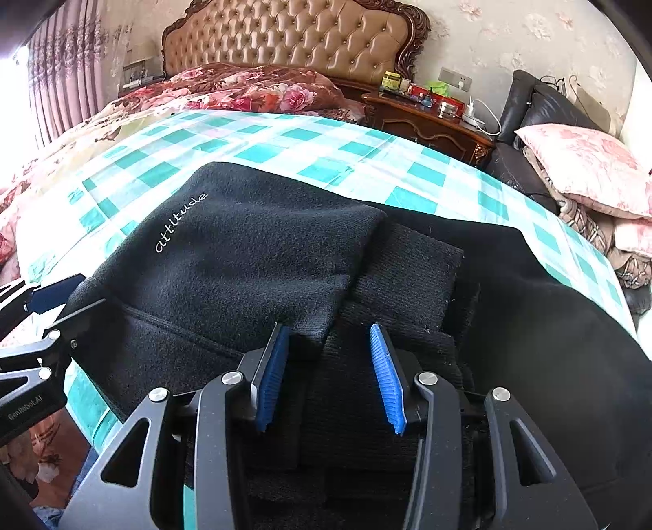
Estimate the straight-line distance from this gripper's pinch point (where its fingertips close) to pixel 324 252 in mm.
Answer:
49

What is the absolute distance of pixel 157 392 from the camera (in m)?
0.06

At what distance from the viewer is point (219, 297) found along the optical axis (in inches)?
5.08

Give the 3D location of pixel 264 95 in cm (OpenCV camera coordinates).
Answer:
(-22.9, -62.8, 72.1)

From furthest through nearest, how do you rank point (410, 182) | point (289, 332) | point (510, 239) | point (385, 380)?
point (410, 182) → point (510, 239) → point (289, 332) → point (385, 380)

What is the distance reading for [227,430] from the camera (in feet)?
0.17

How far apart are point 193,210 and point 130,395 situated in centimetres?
13.5

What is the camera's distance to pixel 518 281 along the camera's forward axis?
0.18 m

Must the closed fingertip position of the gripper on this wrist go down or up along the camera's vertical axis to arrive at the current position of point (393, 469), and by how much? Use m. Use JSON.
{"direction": "down", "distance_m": 0.050}

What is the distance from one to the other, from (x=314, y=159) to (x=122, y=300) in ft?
0.97

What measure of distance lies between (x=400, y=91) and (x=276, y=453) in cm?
135.0

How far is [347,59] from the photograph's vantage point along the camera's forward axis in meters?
1.03

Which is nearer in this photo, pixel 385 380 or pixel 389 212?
pixel 385 380

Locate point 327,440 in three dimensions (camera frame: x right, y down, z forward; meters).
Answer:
(-0.001, 0.071, 0.088)

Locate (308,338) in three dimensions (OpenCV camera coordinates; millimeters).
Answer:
(-9, 32, 116)

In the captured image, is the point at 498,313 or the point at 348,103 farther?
the point at 348,103

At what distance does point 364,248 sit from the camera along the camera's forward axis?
0.14 metres

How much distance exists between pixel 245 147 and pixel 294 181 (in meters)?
0.24

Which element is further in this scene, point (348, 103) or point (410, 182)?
point (348, 103)

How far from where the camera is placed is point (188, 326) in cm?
11.7

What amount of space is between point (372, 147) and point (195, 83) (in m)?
1.30

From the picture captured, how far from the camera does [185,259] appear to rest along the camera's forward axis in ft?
0.47

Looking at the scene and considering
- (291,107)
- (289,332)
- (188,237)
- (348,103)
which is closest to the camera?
(289,332)

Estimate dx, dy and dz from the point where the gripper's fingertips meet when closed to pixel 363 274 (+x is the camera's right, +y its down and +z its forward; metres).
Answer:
(0.018, -0.035, 0.009)

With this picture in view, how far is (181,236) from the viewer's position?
154 millimetres

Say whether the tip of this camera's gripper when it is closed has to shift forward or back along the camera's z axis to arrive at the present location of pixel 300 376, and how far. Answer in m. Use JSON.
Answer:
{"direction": "back", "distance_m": 0.024}

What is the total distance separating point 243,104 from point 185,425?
35.42 inches
